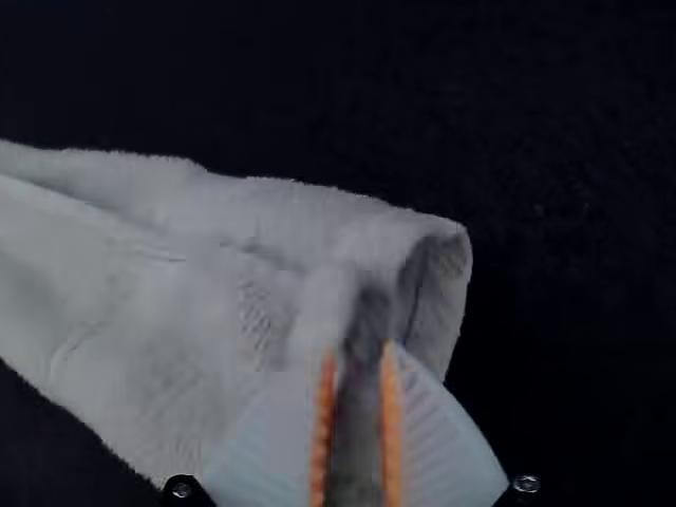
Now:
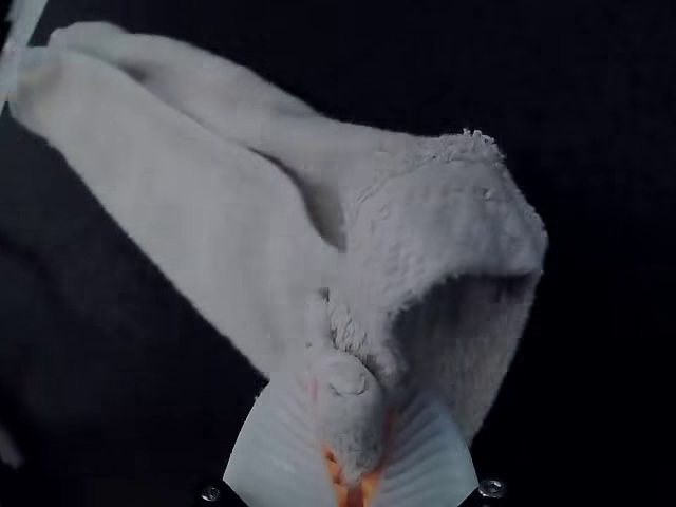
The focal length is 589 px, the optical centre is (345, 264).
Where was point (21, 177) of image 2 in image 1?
out of view
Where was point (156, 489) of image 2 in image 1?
out of view
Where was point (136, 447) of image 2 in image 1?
out of view
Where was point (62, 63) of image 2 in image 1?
out of view
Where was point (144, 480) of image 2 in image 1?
out of view
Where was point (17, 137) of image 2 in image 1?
out of view
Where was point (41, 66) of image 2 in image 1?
out of view
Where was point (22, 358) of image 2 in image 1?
out of view
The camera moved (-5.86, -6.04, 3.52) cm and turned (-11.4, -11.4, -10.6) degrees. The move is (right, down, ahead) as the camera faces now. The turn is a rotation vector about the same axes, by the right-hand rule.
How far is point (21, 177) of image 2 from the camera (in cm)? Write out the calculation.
Match in image 1: out of view, so can't triangulate
Estimated depth ≈ 43.5 cm
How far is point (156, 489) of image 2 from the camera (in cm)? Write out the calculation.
Match in image 1: out of view, so can't triangulate
Estimated depth ≈ 26.3 cm
